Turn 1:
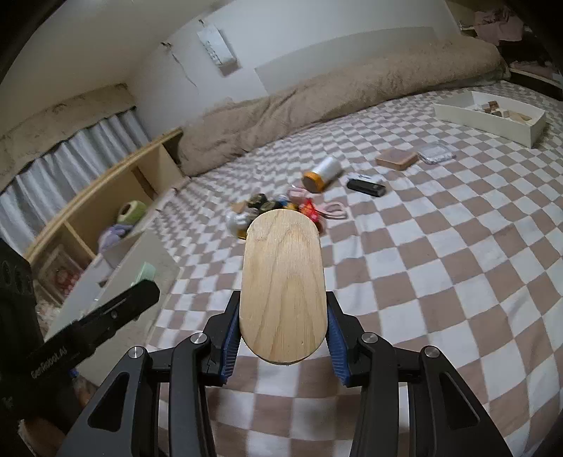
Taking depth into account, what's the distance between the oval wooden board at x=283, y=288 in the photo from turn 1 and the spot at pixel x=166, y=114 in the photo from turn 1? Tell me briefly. That's roughly 1571 millimeters.
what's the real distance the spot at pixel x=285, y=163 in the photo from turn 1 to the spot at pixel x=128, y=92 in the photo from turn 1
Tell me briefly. About 1446 millimeters, straight-line.
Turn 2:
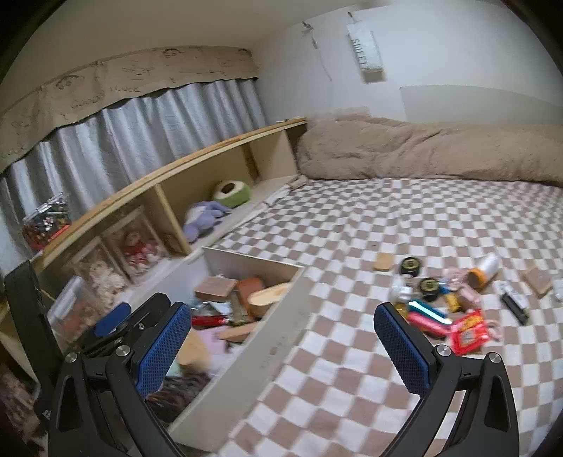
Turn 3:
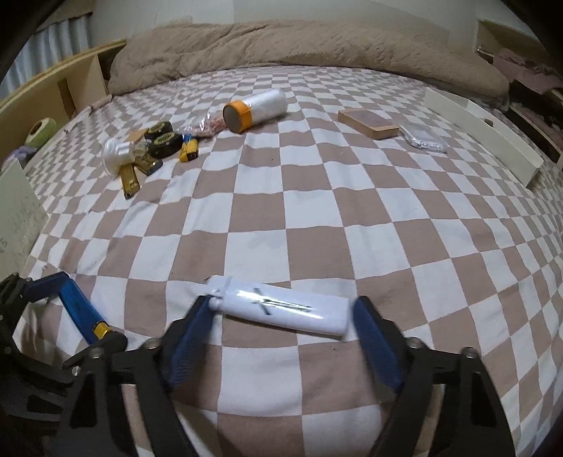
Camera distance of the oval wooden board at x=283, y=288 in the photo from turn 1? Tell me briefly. Around 106 millimeters.
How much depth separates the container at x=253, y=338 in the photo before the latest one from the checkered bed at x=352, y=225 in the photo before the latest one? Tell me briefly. Looks like 369 millimeters.
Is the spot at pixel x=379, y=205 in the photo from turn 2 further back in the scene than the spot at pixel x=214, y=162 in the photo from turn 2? No
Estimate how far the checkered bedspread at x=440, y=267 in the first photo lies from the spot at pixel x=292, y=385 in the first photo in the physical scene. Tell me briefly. roughly 180 millimeters
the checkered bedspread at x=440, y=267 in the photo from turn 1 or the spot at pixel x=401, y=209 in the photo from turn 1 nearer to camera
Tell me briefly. The checkered bedspread at x=440, y=267 in the photo from turn 1, by the look of it.
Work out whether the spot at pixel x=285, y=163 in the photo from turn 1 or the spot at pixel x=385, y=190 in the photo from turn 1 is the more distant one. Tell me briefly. The spot at pixel x=285, y=163 in the photo from turn 1 is further.
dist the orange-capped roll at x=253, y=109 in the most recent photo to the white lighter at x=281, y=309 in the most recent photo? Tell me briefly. 234 millimeters
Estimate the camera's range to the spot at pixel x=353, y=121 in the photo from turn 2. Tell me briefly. Around 880 millimeters.
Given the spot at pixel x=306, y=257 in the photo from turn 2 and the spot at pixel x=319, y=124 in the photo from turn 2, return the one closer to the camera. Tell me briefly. The spot at pixel x=306, y=257 in the photo from turn 2.
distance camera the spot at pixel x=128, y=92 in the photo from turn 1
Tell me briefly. 982 millimeters from the camera.
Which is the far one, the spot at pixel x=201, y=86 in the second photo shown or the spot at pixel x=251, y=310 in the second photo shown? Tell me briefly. The farther one is the spot at pixel x=201, y=86 in the second photo shown.
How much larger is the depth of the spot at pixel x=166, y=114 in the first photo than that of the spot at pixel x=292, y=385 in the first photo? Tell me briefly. Just about 972 millimeters.
